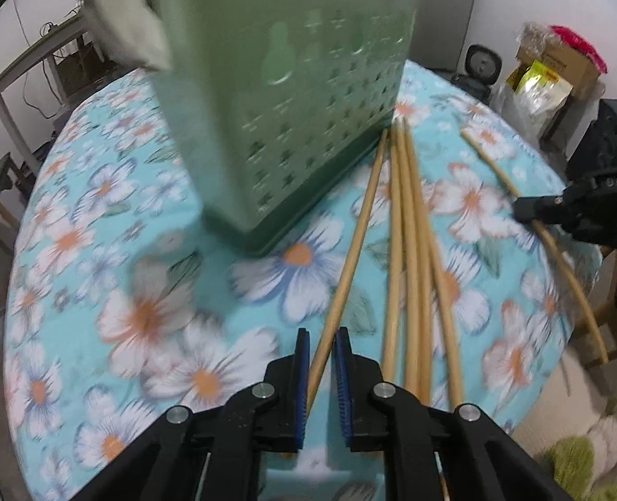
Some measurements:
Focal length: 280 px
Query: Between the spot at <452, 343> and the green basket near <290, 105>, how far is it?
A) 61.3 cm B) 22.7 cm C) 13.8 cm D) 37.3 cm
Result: C
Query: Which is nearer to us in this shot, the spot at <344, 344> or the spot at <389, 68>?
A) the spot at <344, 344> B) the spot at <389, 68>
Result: A
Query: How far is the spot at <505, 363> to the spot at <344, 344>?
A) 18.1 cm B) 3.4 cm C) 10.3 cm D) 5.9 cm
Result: C
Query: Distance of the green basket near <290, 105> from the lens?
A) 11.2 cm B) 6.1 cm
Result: A
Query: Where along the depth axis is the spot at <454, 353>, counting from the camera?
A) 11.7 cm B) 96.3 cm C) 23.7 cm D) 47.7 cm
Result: A
